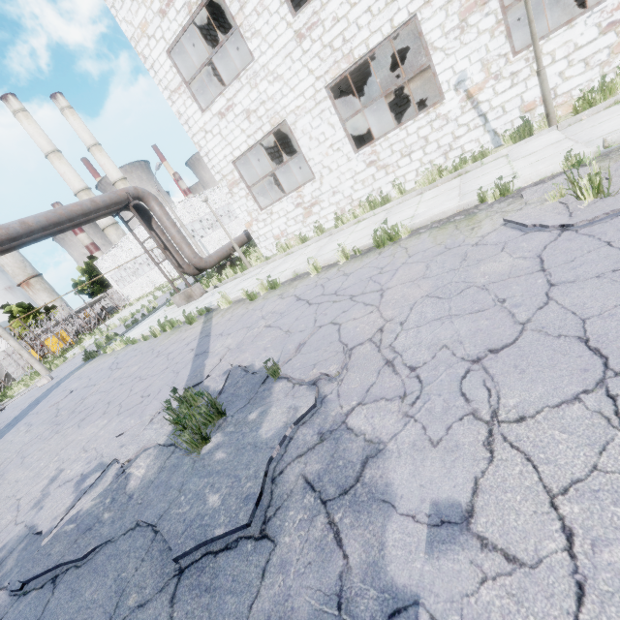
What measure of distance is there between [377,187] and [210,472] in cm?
1001

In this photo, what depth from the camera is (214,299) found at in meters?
11.6

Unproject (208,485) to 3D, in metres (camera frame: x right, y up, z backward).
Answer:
(-0.90, -1.57, -2.76)

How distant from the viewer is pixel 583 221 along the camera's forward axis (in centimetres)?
321

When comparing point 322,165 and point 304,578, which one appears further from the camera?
point 322,165

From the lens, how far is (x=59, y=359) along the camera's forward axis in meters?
22.1

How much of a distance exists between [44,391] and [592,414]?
19.2 m

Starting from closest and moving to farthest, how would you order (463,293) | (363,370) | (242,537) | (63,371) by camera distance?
(242,537) → (363,370) → (463,293) → (63,371)

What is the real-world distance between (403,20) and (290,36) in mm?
3261

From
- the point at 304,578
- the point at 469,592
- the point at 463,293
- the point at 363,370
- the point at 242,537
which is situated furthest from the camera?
the point at 463,293

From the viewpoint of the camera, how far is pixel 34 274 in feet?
262

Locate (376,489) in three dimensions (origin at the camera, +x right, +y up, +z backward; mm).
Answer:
(426, -1155, -1992)

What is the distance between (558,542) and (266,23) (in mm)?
12547

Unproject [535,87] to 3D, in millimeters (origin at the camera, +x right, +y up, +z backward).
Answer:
(5634, 5561, -7754)

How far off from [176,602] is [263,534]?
0.69 meters

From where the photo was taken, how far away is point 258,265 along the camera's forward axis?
12359 millimetres

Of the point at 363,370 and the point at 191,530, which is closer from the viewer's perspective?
the point at 191,530

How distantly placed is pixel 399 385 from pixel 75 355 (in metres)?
26.4

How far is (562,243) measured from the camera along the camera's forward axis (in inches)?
126

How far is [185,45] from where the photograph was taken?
506 inches

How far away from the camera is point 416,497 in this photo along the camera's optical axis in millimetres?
1824

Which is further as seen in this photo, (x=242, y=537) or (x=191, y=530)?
(x=191, y=530)

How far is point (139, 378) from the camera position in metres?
7.52
